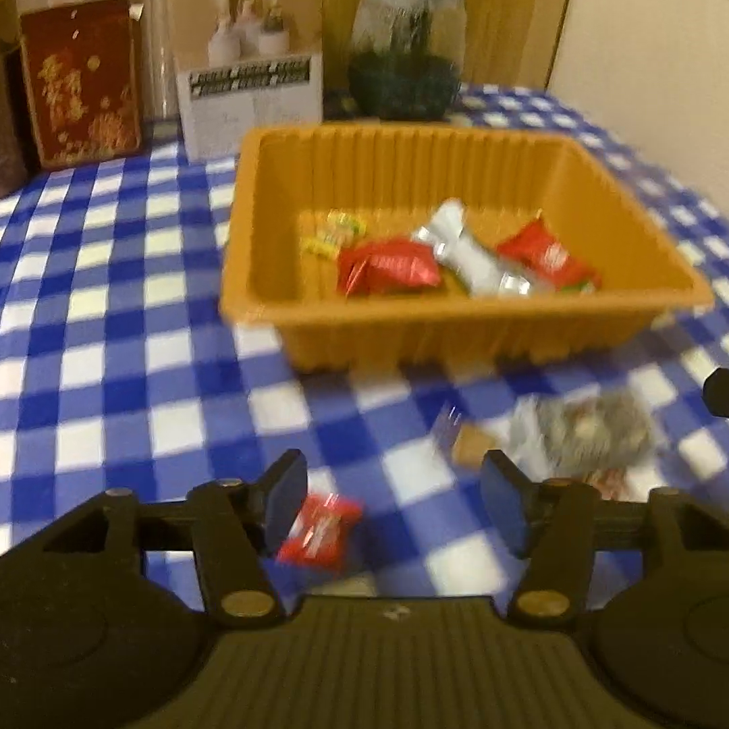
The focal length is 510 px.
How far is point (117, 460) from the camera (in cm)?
21.9
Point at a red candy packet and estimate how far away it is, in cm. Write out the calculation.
Position in the image: (388, 264)
Edge pixels: (339, 271), (435, 260)
Size in the image = √((435 − 339)² + (271 − 260)²) = 97 px
Actual size ≈ 5.9 cm
Distance = focal length × actual size ÷ size in the image = 510 × 5.9 ÷ 97 = 31.0 cm
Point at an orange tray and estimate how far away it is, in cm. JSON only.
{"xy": [388, 173], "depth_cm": 37.8}
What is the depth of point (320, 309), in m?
0.215
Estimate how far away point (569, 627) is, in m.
0.056
